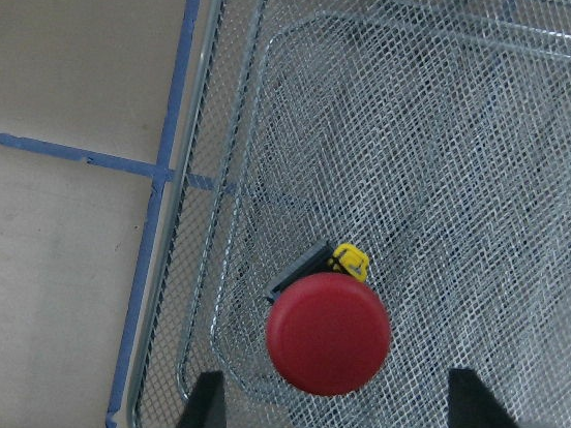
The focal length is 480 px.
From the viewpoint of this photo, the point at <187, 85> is 37.3 cm away.
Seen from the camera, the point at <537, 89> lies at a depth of 31.0 cm.
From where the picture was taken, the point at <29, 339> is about 39.1 cm away.
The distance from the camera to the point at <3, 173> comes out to 38.3 cm.
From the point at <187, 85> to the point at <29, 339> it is 23.9 cm.
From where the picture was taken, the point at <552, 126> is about 31.3 cm away.
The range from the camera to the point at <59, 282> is 38.7 cm.
